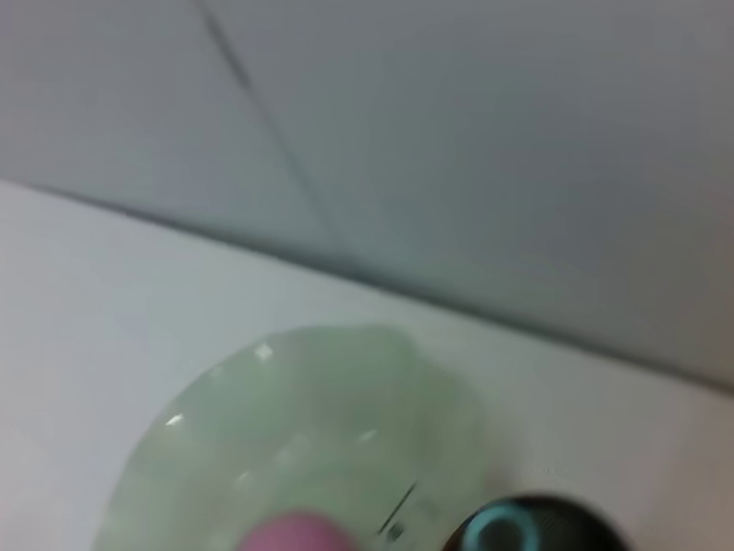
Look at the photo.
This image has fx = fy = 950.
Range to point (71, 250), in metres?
0.758 m.
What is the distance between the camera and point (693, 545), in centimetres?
The depth is 44.8 cm.
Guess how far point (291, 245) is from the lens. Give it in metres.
Estimated at 0.653 m.
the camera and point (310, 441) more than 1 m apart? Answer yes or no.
no
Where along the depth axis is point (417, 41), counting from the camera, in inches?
Looks like 16.0 in.
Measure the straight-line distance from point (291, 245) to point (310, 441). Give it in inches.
Around 6.1 in, point to point.
